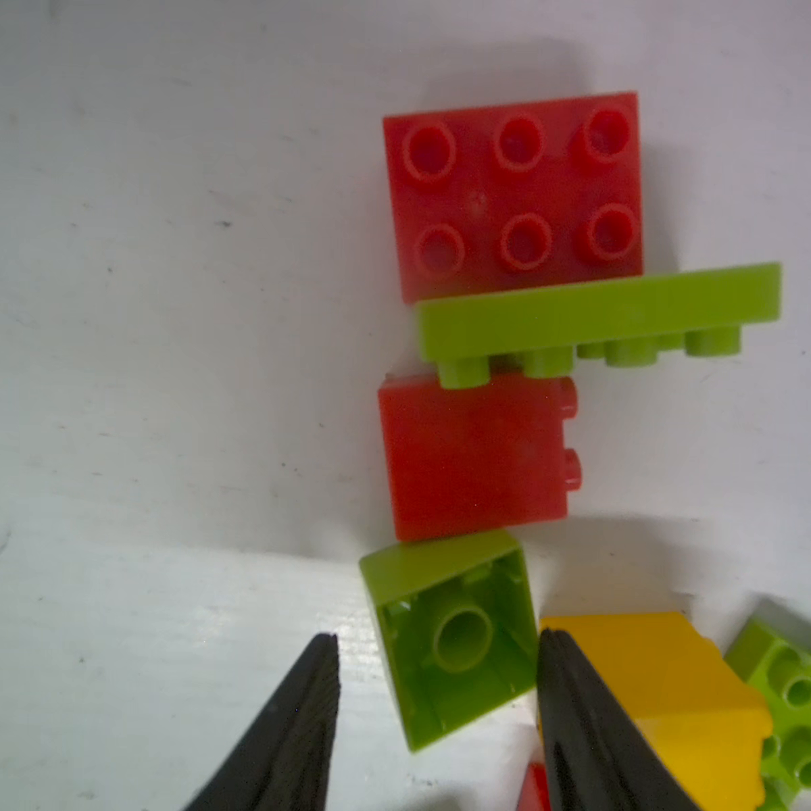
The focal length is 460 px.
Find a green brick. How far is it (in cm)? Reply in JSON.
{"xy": [620, 319], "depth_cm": 7.8}
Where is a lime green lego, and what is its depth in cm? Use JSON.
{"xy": [449, 589], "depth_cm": 9.4}
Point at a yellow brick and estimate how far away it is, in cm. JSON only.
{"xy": [701, 716], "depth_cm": 9.1}
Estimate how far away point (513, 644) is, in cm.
9.7
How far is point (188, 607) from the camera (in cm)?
11.6
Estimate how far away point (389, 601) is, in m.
0.086
